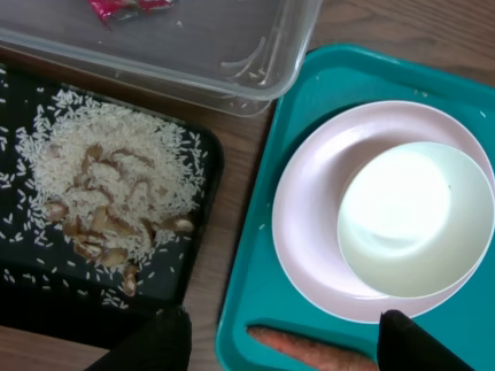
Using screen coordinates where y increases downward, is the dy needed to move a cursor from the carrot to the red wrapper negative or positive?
negative
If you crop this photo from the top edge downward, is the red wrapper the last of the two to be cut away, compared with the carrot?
no
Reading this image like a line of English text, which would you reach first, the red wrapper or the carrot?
the red wrapper
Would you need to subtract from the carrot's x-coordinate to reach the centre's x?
yes
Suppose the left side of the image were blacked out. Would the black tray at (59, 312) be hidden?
yes
